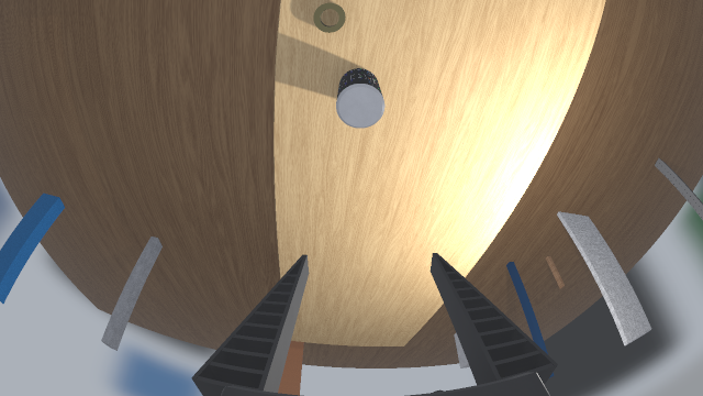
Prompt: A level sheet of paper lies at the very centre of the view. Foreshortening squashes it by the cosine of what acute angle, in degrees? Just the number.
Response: 40

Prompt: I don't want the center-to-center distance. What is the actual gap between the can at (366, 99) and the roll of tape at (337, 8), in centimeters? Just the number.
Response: 7.7

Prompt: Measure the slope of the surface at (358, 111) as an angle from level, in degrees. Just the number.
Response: 0

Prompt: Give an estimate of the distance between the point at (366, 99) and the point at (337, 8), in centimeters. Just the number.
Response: 16.8

